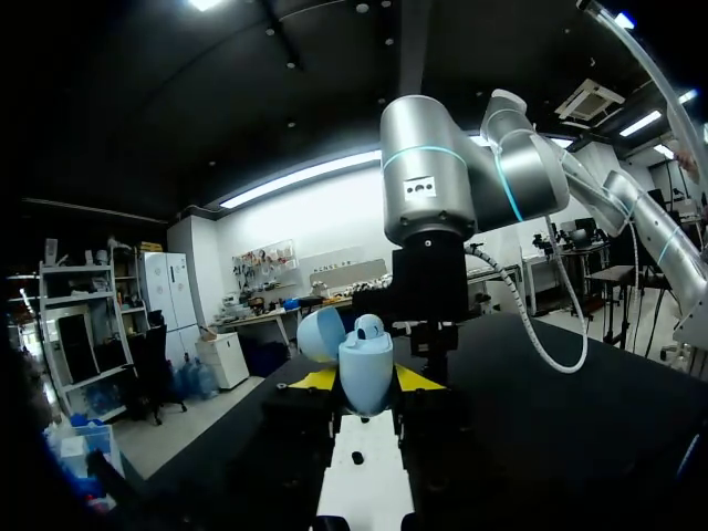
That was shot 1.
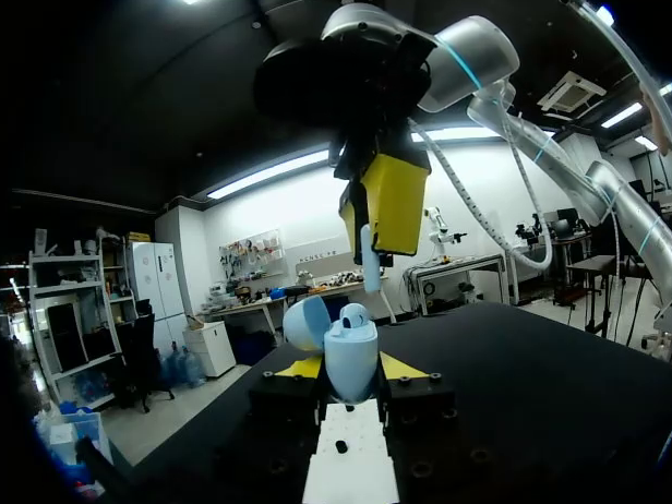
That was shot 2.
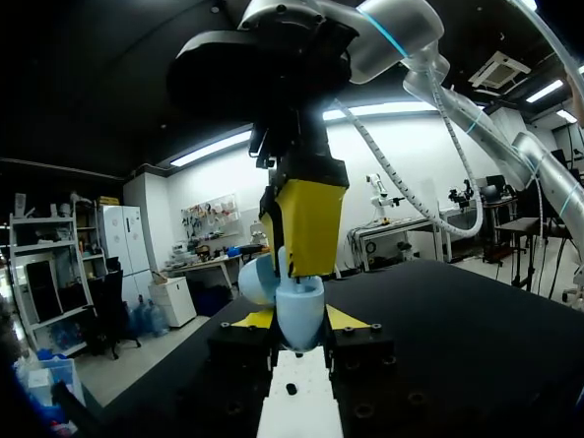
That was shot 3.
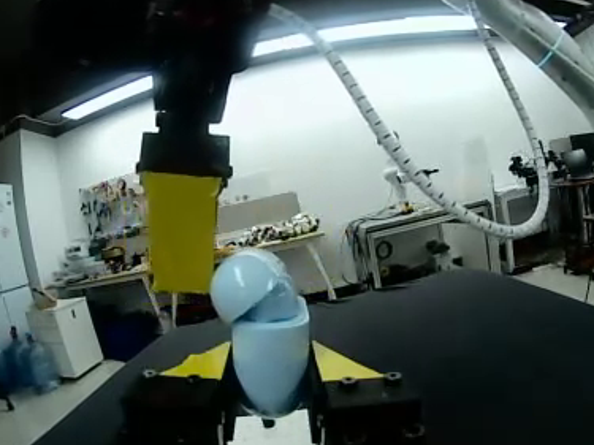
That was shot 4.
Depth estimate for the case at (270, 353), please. 0.09m.
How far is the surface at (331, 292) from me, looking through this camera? 2.94m.
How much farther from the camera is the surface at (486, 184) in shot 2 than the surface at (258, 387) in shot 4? 2.67m.
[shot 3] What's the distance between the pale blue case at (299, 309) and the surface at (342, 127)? 3.46m.
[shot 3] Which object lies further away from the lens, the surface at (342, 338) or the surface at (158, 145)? The surface at (158, 145).
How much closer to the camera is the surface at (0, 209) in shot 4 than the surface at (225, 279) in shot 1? 1.03m.
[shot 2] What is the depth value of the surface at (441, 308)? 2.45m.
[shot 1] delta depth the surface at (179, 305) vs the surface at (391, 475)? 2.30m.
